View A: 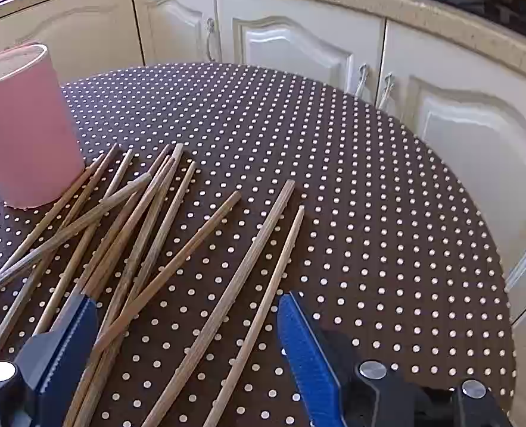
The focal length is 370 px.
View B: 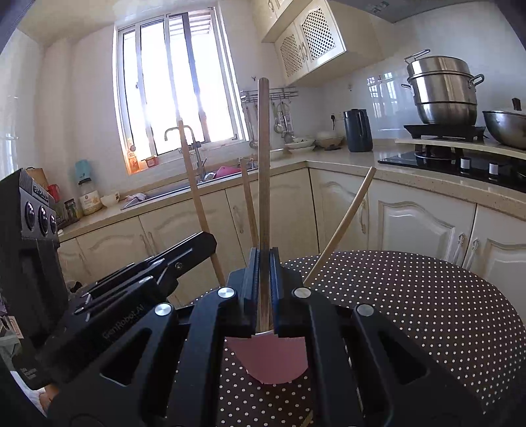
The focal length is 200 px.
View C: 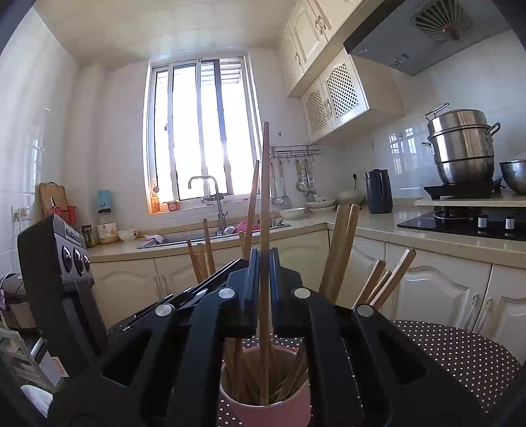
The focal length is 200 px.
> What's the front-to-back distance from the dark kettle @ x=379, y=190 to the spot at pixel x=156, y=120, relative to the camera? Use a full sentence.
The distance from the camera to the spot at pixel x=156, y=120 minus the distance to the dark kettle @ x=379, y=190 comes out to 51.7 centimeters.
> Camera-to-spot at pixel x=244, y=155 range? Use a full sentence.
Measured from the camera, the spot at pixel x=244, y=155 is 160.4 centimeters away.
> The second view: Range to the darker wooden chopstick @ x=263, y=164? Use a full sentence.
The darker wooden chopstick @ x=263, y=164 has a depth from the camera of 12.4 centimeters.
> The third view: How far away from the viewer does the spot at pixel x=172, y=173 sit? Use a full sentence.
Looking through the camera, the spot at pixel x=172, y=173 is about 146.1 centimeters away.
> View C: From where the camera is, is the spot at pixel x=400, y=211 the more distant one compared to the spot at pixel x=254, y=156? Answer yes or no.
no
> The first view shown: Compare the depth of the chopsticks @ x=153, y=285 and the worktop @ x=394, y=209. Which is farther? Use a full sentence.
Of the chopsticks @ x=153, y=285 and the worktop @ x=394, y=209, the one with the larger depth is the worktop.
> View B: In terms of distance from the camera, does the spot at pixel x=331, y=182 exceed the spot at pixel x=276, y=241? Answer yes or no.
no
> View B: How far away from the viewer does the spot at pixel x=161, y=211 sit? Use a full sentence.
Seen from the camera, the spot at pixel x=161, y=211 lies at a depth of 83.3 centimeters.
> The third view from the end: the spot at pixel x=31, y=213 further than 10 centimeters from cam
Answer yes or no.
yes
